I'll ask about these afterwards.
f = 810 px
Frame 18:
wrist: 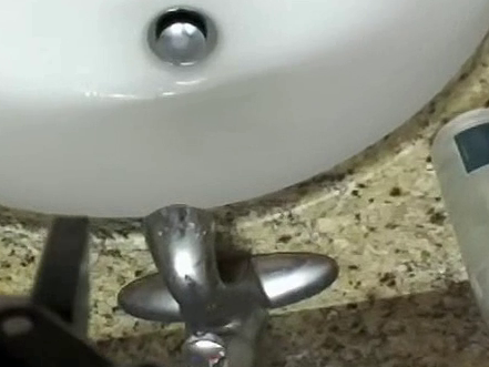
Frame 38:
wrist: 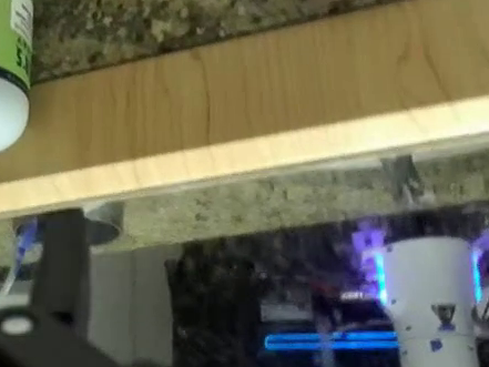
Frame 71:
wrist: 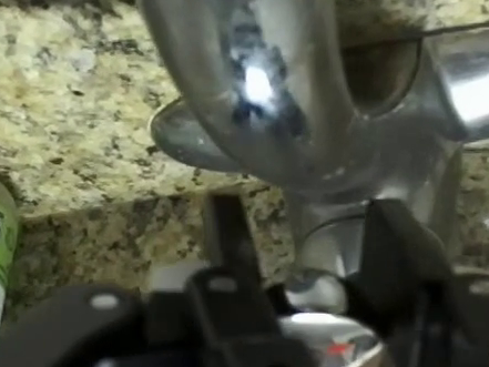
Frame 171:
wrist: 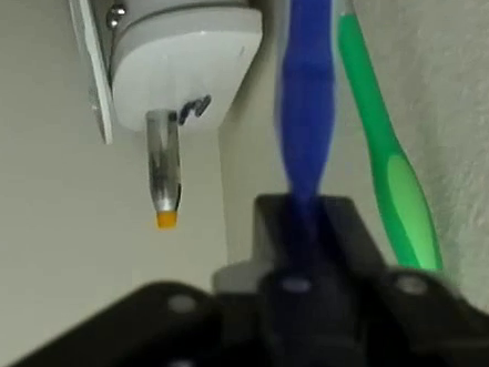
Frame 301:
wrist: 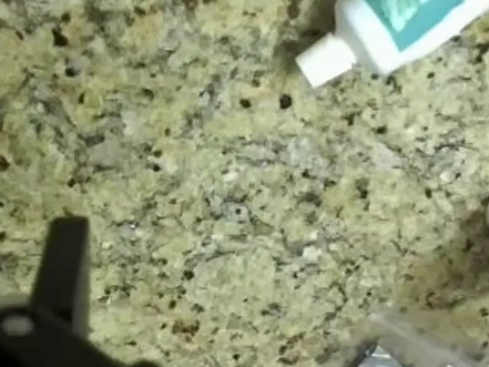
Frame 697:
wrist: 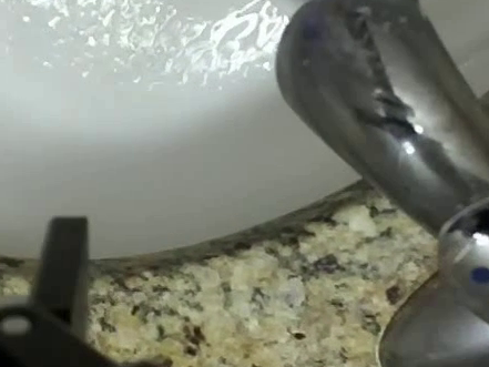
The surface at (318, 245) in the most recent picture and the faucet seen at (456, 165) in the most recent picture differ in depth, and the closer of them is the faucet seen at (456, 165) in the most recent picture.
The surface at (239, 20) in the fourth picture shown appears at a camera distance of 111 cm.
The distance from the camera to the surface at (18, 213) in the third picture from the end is 168 cm.
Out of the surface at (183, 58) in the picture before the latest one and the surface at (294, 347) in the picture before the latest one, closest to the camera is the surface at (183, 58) in the picture before the latest one.
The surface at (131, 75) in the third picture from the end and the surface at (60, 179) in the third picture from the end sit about 56 cm from each other.
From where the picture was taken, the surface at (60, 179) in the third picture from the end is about 170 cm away.
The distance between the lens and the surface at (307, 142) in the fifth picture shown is 37 cm.
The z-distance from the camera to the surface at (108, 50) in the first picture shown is 46 cm.
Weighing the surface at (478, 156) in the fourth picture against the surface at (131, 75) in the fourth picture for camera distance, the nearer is the surface at (478, 156) in the fourth picture.
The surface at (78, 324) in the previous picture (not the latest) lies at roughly 13 cm from the camera.
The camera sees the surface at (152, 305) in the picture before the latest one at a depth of 40 cm.
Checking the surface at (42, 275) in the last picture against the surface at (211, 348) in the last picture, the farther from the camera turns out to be the surface at (211, 348) in the last picture.
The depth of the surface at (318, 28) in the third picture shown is 18 cm.
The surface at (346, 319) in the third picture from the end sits 12 cm from the camera.
